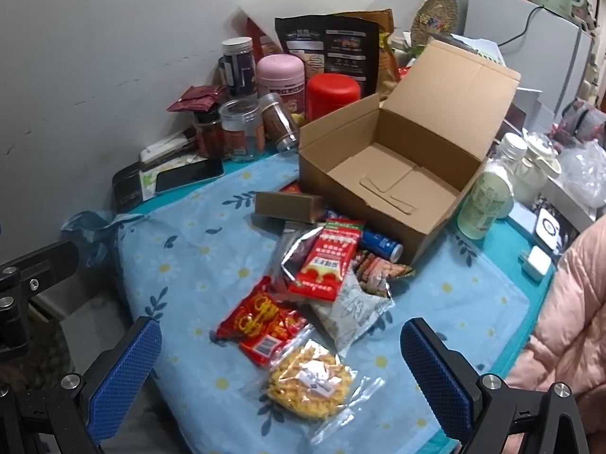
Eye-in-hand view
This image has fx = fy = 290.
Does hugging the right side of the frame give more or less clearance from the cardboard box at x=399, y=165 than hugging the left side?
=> less
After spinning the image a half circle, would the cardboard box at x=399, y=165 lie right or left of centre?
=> left
